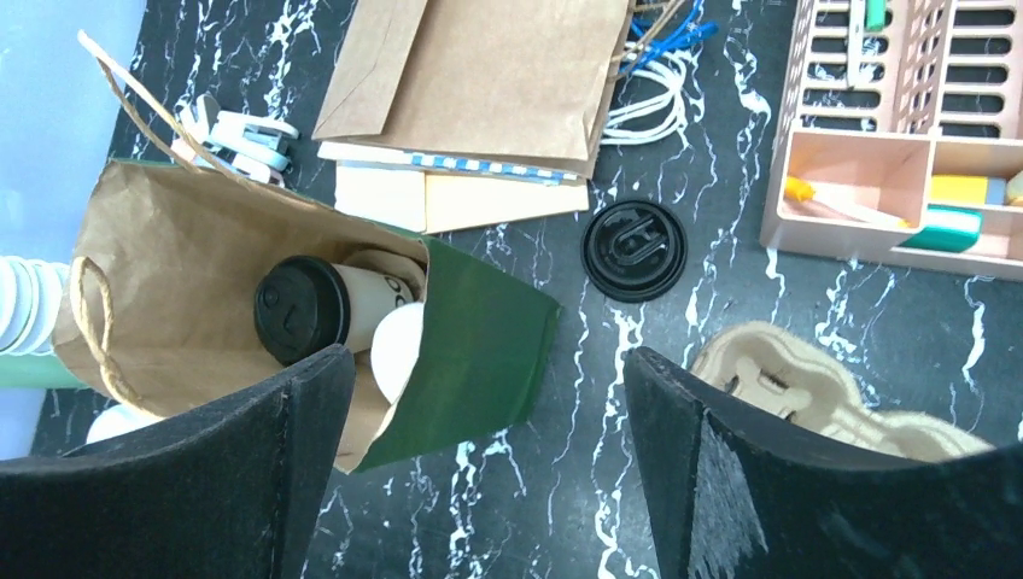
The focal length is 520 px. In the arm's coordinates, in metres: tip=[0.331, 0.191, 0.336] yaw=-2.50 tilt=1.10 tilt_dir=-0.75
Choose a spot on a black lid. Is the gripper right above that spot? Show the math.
Black lid: at (633, 238)
Spot straight below the gripper: (623, 383)
Gap right in the picture ≈ 0.018 m
Gap up in the picture ≈ 0.120 m
Picture right, in the arm's axes = (cos(yaw), sin(yaw)) = (cos(-2.50), sin(-2.50)) = (-0.801, -0.598)
Picture up, in the arm's axes = (-sin(yaw), cos(yaw)) = (0.598, -0.801)
Move = gap right × picture right + gap up × picture up = 0.018 × (-0.801, -0.598) + 0.120 × (0.598, -0.801) = (0.057, -0.107) m
New position = tip + move = (0.331, 0.191) + (0.057, -0.107) = (0.388, 0.084) m
Length of the move = √(0.057² + (-0.107)²) = 0.121 m
Lined up (within 0.02 m)? 0.121 ≥ 0.02, so no
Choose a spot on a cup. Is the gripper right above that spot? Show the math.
Cup: at (325, 302)
Spot straight below the gripper: (623, 383)
Gap right in the picture ≈ -0.194 m
Gap up in the picture ≈ 0.060 m
Picture right, in the arm's axes = (cos(yaw), sin(yaw)) = (cos(-2.50), sin(-2.50)) = (-0.801, -0.598)
Picture up, in the arm's axes = (-sin(yaw), cos(yaw)) = (0.598, -0.801)
Move = gap right × picture right + gap up × picture up = -0.194 × (-0.801, -0.598) + 0.060 × (0.598, -0.801) = (0.191, 0.068) m
New position = tip + move = (0.331, 0.191) + (0.191, 0.068) = (0.522, 0.259) m
Length of the move = √(0.191² + 0.068²) = 0.203 m
Lined up (within 0.02 m)? 0.203 ≥ 0.02, so no
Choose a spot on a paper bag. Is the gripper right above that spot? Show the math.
Paper bag: at (474, 79)
Spot straight below the gripper: (623, 383)
Gap right in the picture ≈ -0.116 m
Gap up in the picture ≈ 0.285 m
Picture right, in the arm's axes = (cos(yaw), sin(yaw)) = (cos(-2.50), sin(-2.50)) = (-0.801, -0.598)
Picture up, in the arm's axes = (-sin(yaw), cos(yaw)) = (0.598, -0.801)
Move = gap right × picture right + gap up × picture up = -0.116 × (-0.801, -0.598) + 0.285 × (0.598, -0.801) = (0.263, -0.159) m
New position = tip + move = (0.331, 0.191) + (0.263, -0.159) = (0.594, 0.032) m
Length of the move = √(0.263² + (-0.159)²) = 0.307 m
Lined up (within 0.02 m)? 0.307 ≥ 0.02, so no
